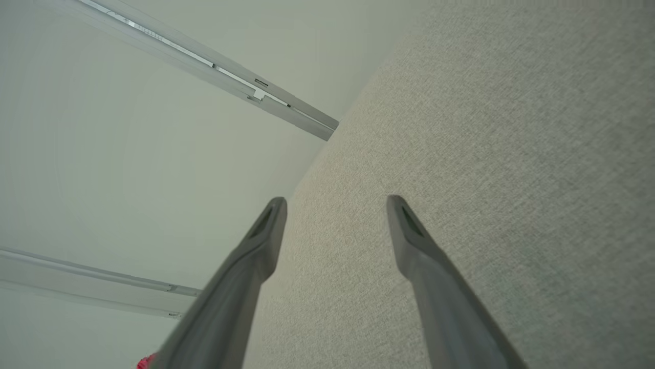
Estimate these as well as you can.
Determine whether the surface at (56, 80) is positioned at a distance of less than 30 cm from the camera. (yes/no) -> no
Check which of the surface at (99, 153) and the surface at (543, 101) is farther from the camera. -> the surface at (99, 153)
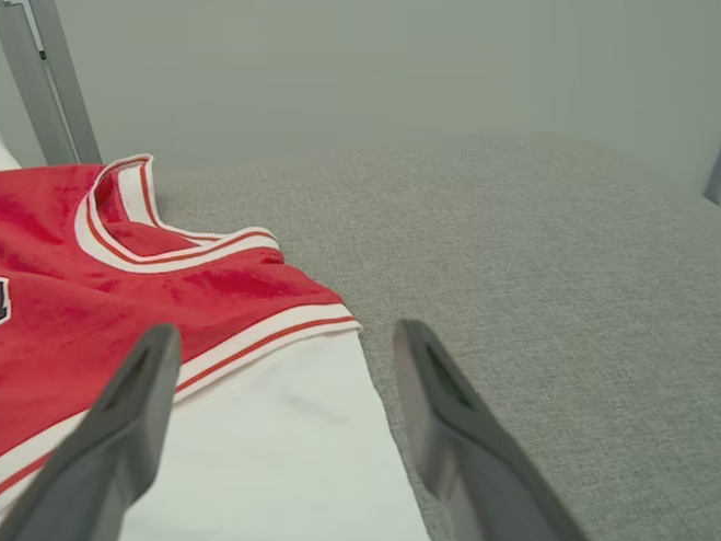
Determine whether the surface at (291, 458) is positioned at a distance of less than 50 cm from the camera. (yes/no) -> yes
Check which of the surface at (353, 456) and the surface at (304, 26) is farther from the camera. -> the surface at (304, 26)
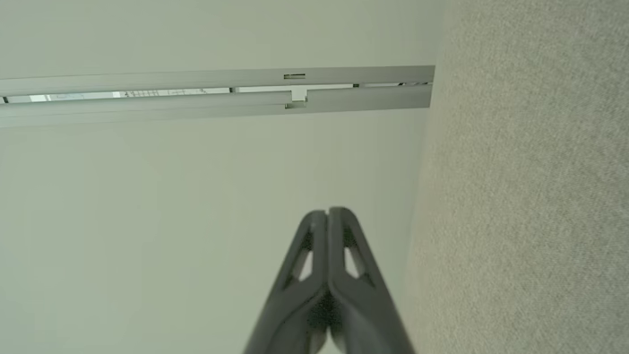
Determine whether the surface at (4, 89) is positioned at a distance of less than 100 cm from the camera. (yes/no) -> yes
Check which of the surface at (575, 289) and the surface at (189, 122) is farther from the camera. -> the surface at (189, 122)
